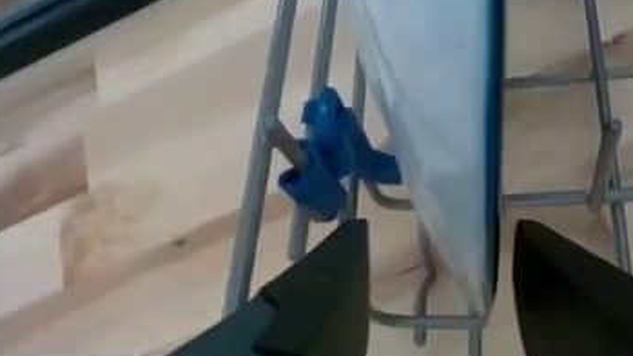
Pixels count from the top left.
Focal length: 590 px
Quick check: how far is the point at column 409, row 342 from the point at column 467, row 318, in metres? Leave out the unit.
0.023

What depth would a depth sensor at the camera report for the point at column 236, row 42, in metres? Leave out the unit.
0.293

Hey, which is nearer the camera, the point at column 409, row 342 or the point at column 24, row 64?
point at column 409, row 342

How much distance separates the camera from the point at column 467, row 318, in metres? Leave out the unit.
0.208

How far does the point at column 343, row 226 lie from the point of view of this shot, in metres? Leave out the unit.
0.104

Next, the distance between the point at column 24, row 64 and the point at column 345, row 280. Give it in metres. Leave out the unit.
0.316

